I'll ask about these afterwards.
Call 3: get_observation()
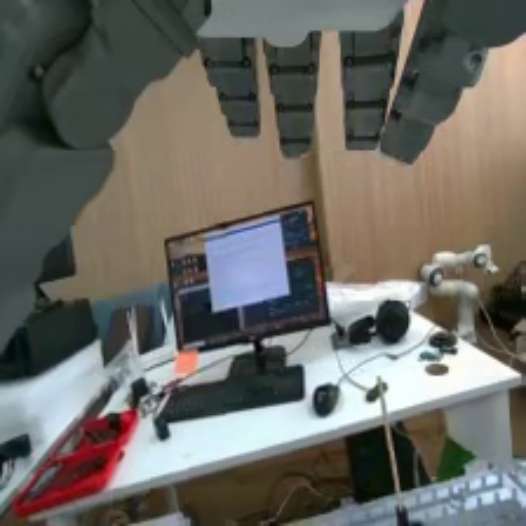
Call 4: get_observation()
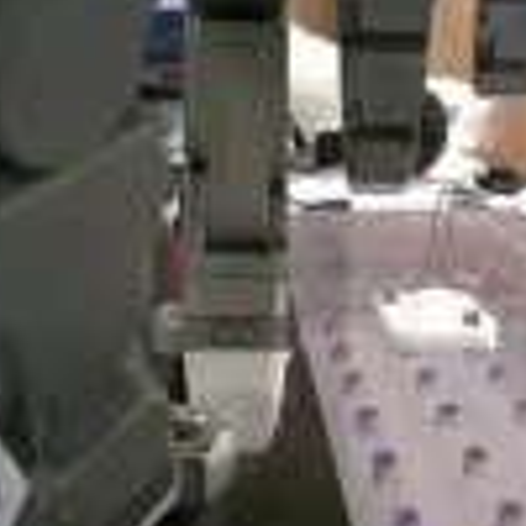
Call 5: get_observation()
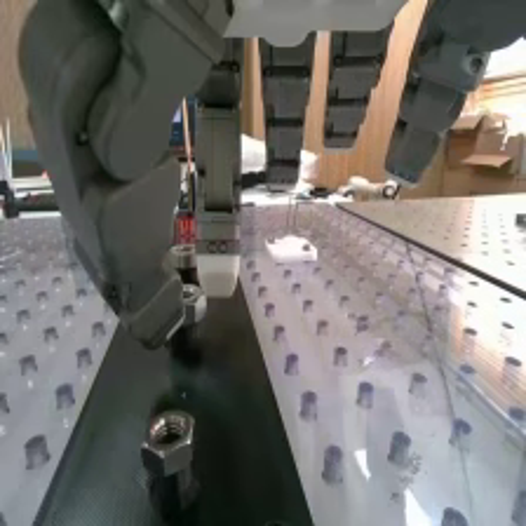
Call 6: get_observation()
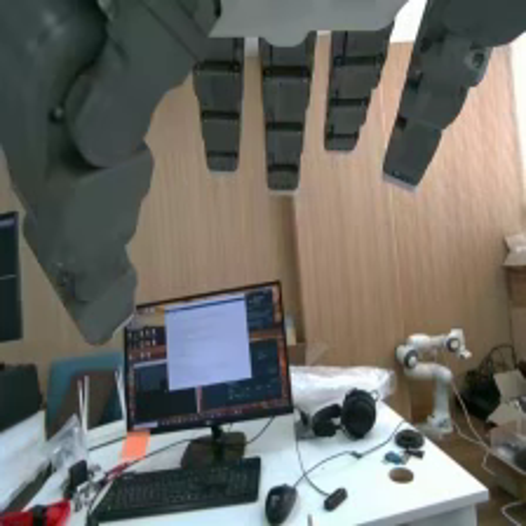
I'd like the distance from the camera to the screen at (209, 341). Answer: 1.05 m
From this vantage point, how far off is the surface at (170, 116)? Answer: 2.63 m
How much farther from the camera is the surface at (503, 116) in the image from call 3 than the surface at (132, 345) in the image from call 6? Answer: 1.53 m
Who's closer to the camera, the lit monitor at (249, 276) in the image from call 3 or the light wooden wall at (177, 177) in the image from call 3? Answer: the lit monitor
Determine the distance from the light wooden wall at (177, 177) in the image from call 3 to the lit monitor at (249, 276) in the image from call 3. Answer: 1.73 m
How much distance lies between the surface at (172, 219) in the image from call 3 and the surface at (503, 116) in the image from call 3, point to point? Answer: 2.77 m
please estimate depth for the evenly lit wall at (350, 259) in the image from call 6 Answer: 2.56 m
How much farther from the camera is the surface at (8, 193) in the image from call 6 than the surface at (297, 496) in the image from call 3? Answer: 0.61 m
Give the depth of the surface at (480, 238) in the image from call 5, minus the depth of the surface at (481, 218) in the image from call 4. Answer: -0.13 m
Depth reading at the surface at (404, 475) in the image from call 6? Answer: 0.80 m
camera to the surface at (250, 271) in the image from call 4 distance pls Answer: 0.18 m
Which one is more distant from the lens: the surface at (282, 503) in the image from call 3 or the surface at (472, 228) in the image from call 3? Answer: the surface at (472, 228) in the image from call 3
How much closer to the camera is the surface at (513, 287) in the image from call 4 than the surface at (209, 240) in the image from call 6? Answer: 2.31 m
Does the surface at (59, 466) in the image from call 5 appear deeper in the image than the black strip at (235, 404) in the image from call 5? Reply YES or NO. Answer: NO
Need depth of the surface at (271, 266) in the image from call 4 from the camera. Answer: 0.18 m
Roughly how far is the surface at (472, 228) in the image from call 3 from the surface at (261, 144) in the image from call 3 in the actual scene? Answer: 1.83 m
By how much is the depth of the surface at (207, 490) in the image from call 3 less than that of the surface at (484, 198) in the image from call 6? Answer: 0.92 m
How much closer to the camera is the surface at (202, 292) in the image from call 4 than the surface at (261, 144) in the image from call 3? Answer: 2.46 m
